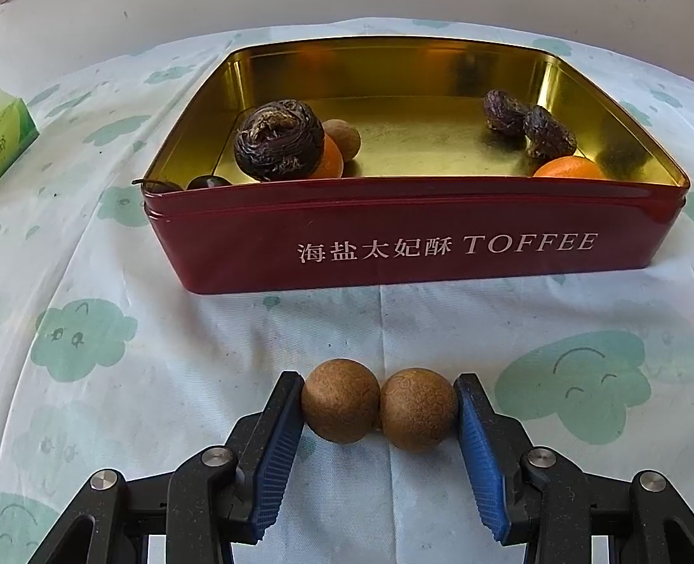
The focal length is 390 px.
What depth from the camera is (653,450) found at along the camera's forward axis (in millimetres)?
101

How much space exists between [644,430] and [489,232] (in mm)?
99

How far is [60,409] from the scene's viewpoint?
0.125 metres

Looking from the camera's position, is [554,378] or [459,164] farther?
[459,164]

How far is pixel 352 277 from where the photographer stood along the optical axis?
154 millimetres

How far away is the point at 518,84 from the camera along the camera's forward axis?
0.827 feet

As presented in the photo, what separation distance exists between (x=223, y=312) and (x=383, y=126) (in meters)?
0.161

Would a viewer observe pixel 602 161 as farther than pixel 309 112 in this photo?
Yes

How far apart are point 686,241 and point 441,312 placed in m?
0.169

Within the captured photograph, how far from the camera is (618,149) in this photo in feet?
0.582

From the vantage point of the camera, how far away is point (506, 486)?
0.221 feet

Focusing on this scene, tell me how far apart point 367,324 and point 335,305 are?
1.5cm

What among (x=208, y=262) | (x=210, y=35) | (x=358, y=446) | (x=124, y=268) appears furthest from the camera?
(x=210, y=35)

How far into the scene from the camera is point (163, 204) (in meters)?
0.124

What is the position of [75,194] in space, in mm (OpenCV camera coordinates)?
(-191, -60, 220)

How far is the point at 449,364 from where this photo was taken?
13.3cm

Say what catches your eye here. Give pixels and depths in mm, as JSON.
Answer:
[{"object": "red toffee tin", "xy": [414, 246], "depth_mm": 141}, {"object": "tablecloth", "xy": [58, 390], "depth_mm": 130}]

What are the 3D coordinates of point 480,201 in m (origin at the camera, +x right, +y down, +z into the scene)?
(0.045, -0.027, 0.125)
